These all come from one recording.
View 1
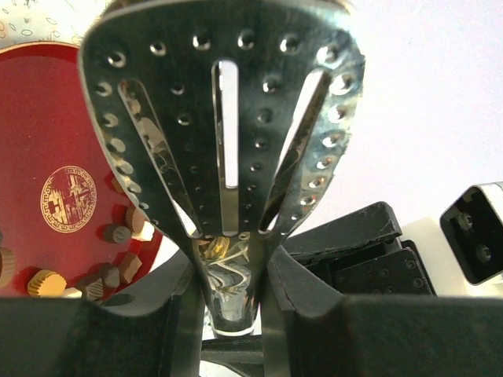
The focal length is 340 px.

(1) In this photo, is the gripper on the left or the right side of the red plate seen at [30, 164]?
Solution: right
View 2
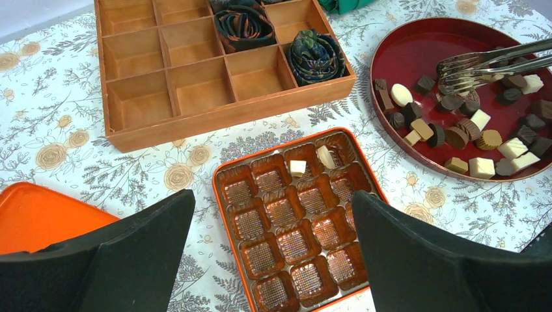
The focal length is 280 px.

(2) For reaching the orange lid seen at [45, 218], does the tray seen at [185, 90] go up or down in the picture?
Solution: down
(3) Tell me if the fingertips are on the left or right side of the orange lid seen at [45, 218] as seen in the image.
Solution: right
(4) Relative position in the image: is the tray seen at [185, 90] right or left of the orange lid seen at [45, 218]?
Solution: right
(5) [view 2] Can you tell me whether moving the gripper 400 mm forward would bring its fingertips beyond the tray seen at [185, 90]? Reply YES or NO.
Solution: YES
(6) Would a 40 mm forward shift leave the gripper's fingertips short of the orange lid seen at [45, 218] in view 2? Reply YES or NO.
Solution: YES
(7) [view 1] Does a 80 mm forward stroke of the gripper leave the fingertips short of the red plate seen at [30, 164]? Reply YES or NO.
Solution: YES
